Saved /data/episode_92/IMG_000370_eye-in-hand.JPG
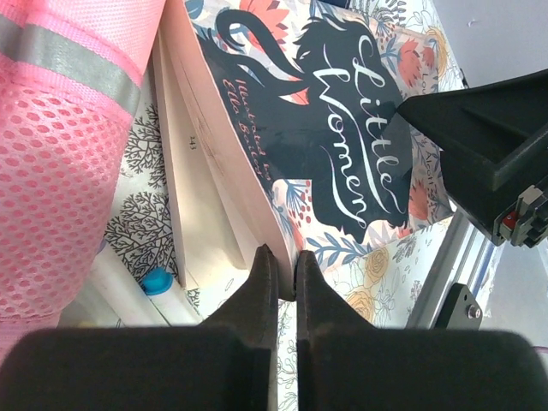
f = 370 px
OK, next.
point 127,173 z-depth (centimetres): 15
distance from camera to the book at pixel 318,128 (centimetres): 19
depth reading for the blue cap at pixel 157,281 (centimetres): 15
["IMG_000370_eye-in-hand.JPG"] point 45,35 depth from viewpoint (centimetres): 10
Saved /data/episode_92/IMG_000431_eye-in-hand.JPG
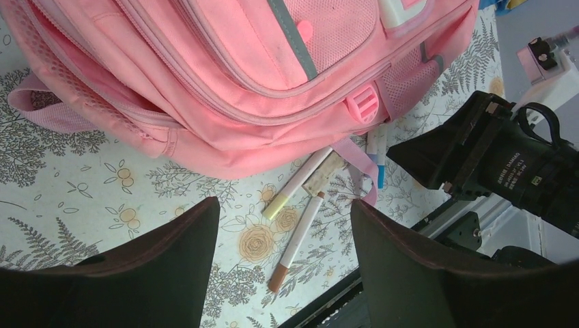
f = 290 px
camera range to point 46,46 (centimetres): 17
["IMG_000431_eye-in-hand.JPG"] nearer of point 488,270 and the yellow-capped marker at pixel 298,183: point 488,270
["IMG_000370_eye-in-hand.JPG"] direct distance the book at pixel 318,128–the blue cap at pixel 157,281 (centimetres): 11
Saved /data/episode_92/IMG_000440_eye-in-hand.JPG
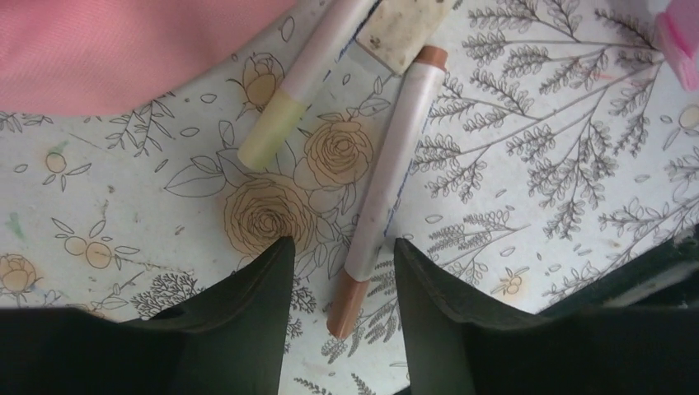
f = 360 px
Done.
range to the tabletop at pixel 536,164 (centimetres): 14
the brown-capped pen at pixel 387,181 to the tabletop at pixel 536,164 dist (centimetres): 6
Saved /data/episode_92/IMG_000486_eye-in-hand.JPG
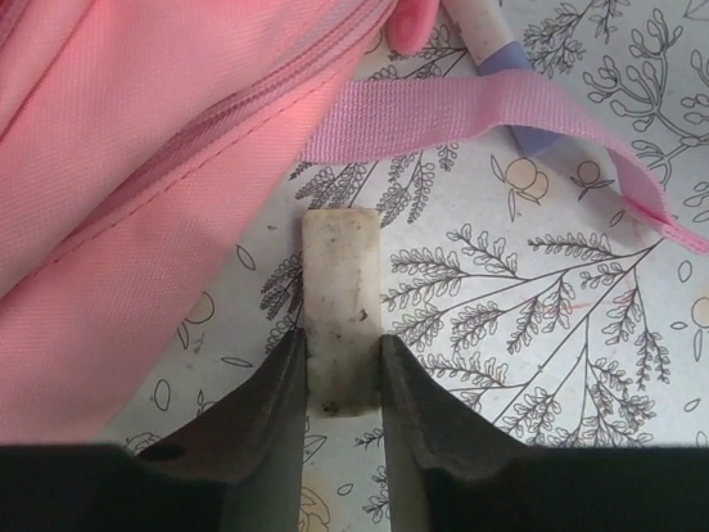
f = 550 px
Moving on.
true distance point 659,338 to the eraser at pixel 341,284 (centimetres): 10
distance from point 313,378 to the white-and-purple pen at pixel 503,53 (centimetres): 10
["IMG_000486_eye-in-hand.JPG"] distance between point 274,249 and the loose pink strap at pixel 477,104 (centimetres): 7
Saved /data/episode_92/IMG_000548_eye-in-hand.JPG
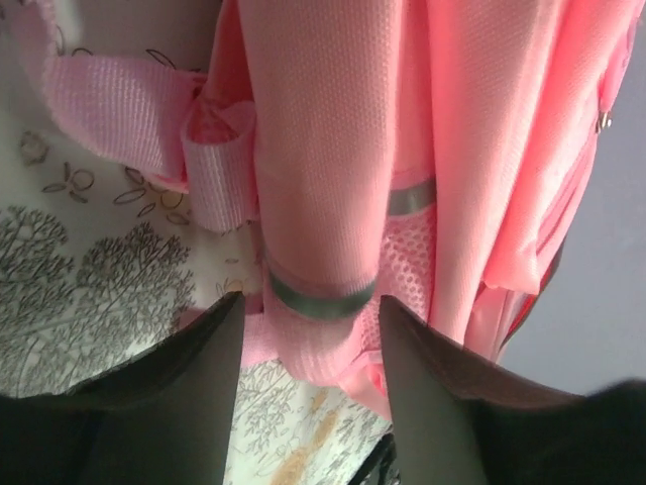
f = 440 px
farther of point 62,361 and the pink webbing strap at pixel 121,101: point 62,361
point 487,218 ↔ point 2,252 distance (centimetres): 14
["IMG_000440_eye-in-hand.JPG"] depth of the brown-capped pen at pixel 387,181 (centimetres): 14
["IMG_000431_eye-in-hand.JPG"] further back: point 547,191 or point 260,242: point 260,242
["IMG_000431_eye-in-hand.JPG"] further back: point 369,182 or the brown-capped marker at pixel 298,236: point 369,182
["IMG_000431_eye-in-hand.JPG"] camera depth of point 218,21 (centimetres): 19
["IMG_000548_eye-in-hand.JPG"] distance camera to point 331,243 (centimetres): 11
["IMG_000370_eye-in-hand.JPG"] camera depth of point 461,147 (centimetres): 19
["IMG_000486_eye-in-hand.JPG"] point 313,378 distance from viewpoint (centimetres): 15
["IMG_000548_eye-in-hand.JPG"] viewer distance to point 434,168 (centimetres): 14
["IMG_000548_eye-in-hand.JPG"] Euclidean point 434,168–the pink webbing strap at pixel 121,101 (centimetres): 9
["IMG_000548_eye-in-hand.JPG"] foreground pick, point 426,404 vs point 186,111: point 426,404
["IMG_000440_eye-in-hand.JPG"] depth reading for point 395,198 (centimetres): 15
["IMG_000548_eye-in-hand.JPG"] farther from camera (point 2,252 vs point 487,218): point 487,218
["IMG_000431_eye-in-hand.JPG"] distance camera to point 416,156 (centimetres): 31
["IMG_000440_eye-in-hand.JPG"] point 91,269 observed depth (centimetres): 16
